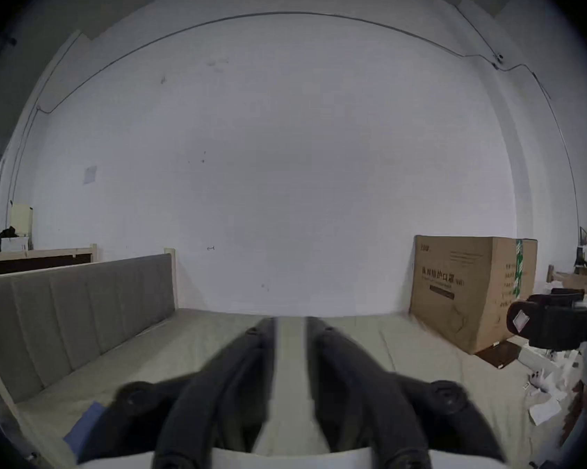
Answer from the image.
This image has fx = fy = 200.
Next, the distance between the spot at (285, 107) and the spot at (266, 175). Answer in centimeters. I get 48.9cm.
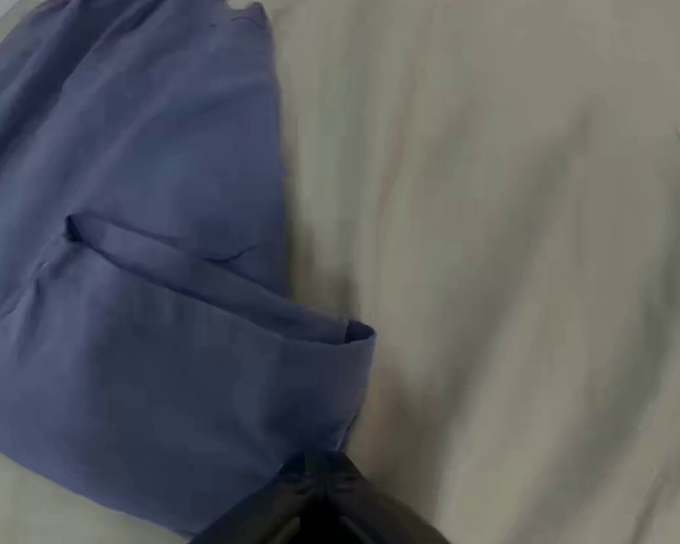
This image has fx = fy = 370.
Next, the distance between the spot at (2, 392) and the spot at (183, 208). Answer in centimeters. I get 11.9cm.
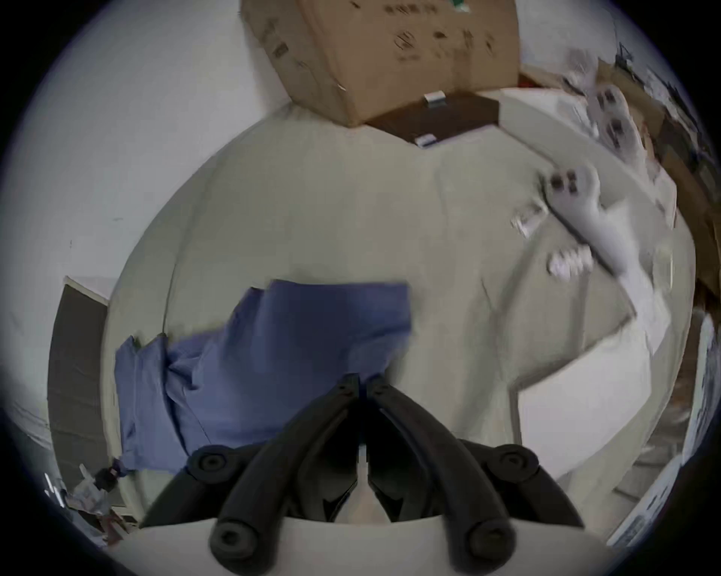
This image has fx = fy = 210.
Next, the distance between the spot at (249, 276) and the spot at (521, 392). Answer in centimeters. I get 26.3cm.
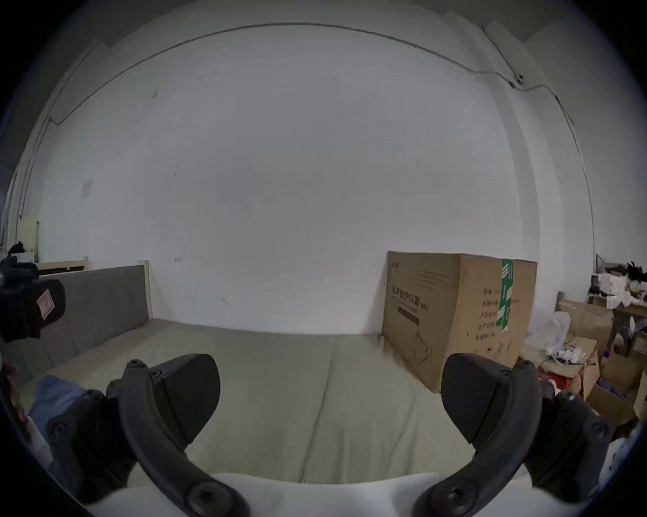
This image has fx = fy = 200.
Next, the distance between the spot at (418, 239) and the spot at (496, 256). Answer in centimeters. I get 77.5cm.
